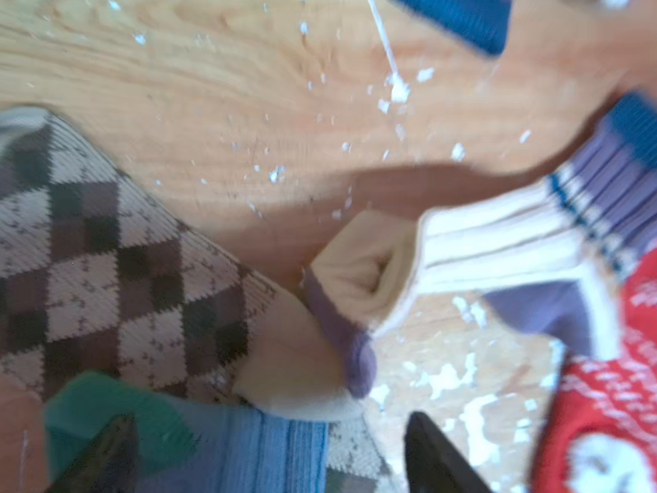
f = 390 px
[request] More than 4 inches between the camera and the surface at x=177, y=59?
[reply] yes
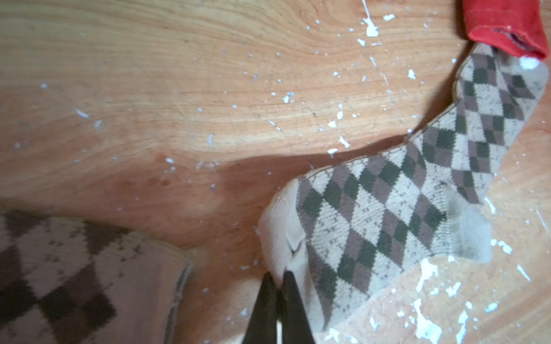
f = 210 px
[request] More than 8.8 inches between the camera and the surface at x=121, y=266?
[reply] no
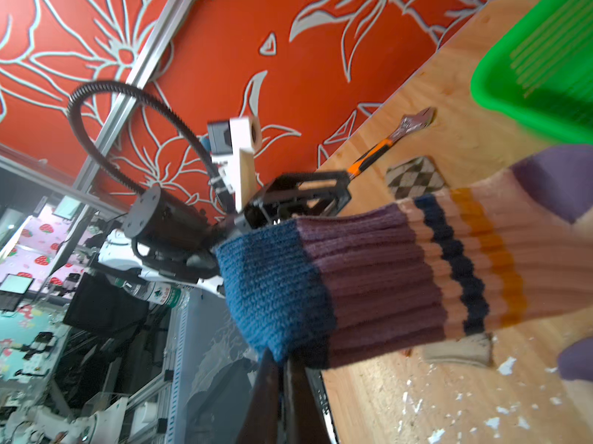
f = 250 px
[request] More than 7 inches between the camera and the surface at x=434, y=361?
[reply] yes
